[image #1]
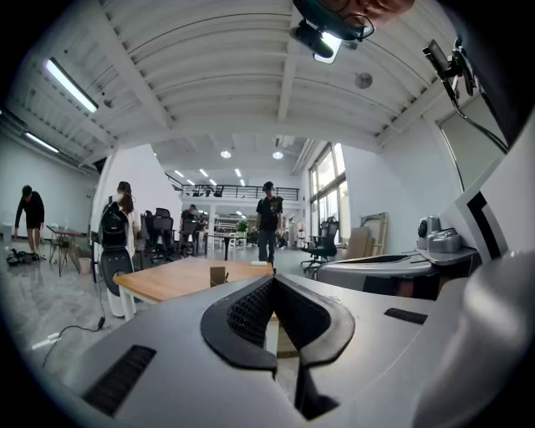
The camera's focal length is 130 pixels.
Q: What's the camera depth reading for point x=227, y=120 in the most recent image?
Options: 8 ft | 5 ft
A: 5 ft
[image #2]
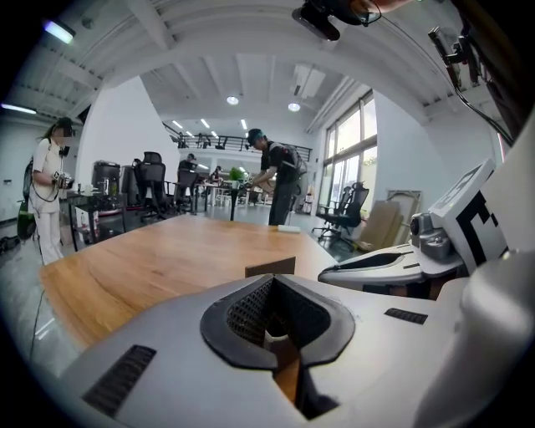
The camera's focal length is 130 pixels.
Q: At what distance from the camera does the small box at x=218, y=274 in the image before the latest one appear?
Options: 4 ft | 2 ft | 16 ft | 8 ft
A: 2 ft
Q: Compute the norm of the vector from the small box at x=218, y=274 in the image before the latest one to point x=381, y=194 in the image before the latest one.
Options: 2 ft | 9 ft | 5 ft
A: 9 ft
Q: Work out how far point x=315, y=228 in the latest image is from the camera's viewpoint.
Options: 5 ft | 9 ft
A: 9 ft
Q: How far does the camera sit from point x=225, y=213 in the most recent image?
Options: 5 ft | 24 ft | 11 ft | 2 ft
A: 11 ft
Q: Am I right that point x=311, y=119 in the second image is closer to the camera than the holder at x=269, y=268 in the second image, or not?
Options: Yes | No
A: No
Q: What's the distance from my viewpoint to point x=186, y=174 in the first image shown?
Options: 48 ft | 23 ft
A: 23 ft
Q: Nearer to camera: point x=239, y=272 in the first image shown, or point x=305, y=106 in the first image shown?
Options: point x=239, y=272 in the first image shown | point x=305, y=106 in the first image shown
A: point x=239, y=272 in the first image shown
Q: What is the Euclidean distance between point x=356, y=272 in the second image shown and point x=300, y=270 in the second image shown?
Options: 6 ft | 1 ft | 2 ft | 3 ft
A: 1 ft
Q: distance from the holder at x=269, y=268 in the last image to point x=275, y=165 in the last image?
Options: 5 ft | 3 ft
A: 5 ft
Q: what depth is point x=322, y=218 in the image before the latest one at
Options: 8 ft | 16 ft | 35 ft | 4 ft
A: 16 ft
